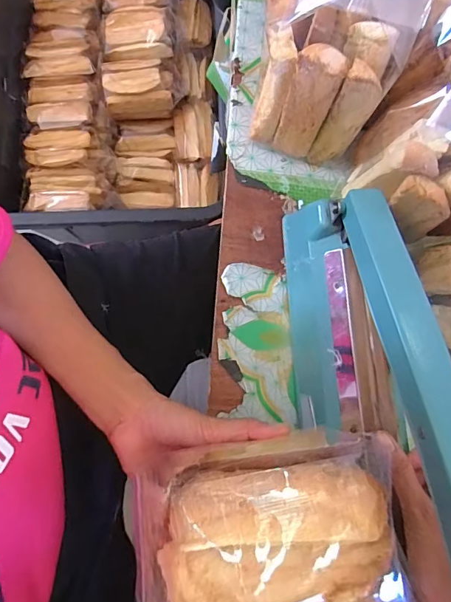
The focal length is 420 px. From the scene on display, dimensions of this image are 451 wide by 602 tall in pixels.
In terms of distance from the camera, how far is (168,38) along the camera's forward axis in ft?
2.950

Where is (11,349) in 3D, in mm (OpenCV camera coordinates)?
(-161, 35, 316)

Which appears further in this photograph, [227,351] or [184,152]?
[184,152]

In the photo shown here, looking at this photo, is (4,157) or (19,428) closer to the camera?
(19,428)

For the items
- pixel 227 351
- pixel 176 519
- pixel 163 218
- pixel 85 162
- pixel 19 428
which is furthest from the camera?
pixel 85 162

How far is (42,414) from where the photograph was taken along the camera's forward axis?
337 mm

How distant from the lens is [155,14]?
871 millimetres

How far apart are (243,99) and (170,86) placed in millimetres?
544

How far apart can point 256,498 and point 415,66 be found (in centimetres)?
36.8

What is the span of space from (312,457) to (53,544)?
218mm

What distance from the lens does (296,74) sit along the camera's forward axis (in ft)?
1.086

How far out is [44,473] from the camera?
340 mm

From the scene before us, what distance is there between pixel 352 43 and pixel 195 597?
1.312ft

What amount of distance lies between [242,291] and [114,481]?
231 millimetres

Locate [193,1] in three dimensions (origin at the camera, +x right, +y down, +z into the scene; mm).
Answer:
(-82, -760, 976)

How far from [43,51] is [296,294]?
83.3 centimetres

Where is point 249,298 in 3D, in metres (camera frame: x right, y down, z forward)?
(0.025, -0.004, 0.433)

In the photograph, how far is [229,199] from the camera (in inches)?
17.47

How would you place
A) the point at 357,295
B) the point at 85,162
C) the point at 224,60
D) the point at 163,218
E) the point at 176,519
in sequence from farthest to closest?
the point at 85,162 → the point at 163,218 → the point at 224,60 → the point at 357,295 → the point at 176,519

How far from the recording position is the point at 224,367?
42.3 centimetres

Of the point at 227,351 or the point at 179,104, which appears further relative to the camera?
the point at 179,104

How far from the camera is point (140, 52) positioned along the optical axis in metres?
0.877

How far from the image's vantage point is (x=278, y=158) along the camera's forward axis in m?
0.449
